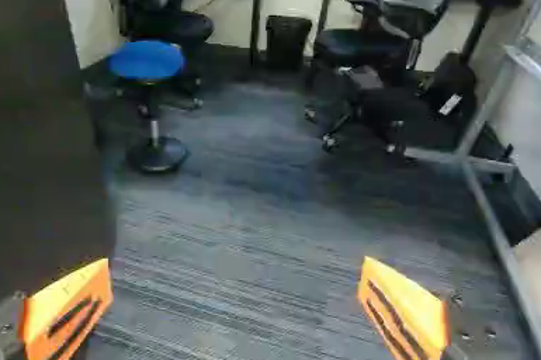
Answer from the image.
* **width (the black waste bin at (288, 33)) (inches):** 12.3
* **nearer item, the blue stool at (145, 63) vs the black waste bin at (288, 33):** blue stool
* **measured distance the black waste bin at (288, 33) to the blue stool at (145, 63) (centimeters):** 180.0
